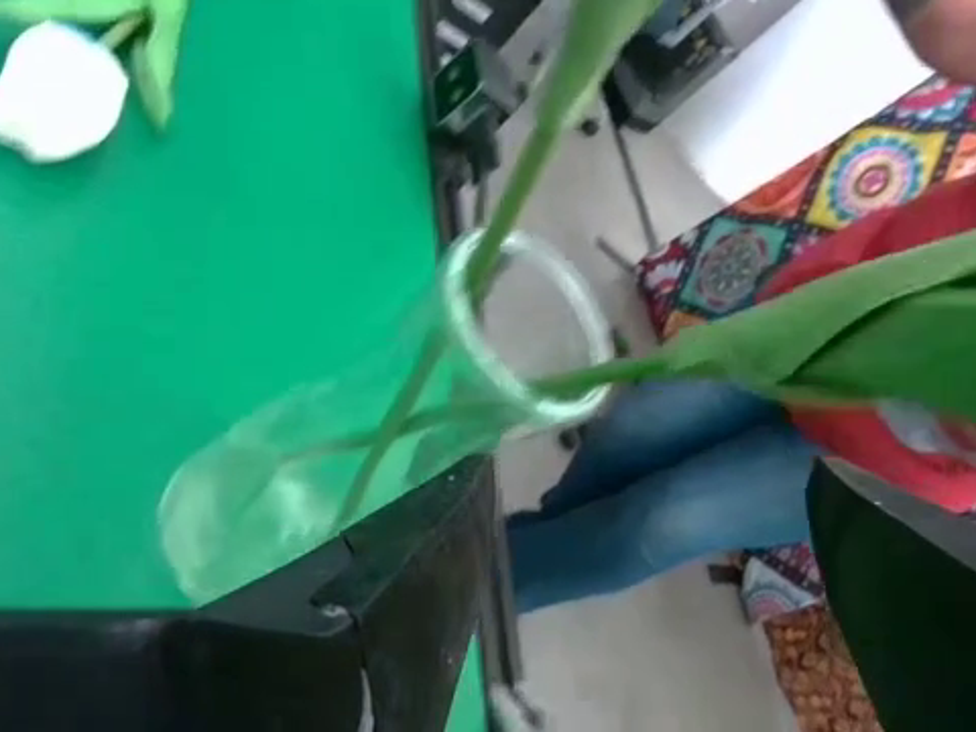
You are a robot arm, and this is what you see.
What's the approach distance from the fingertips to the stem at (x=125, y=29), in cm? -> 19 cm
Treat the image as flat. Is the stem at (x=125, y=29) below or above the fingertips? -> above
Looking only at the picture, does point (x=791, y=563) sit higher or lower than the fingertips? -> lower
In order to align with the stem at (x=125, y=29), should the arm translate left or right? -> left
